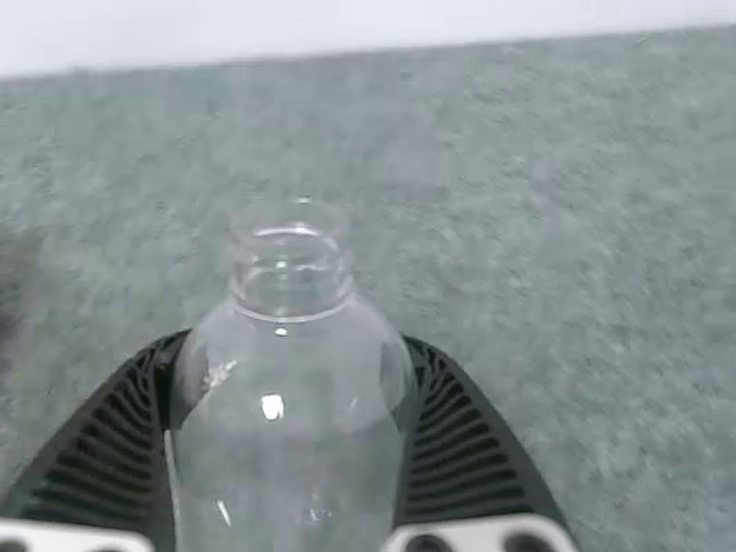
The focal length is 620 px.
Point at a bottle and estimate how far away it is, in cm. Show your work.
Position in the image: (296, 389)
Edges: (174, 375), (413, 375)
Apparent span = 413 − 174 = 239 px
True span ≈ 4.3 cm
Distance = focal length × true span / apparent span = 620 × 4.3 / 239 = 11.2 cm
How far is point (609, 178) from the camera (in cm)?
35.3
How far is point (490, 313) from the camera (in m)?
0.291
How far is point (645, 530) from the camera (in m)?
0.229
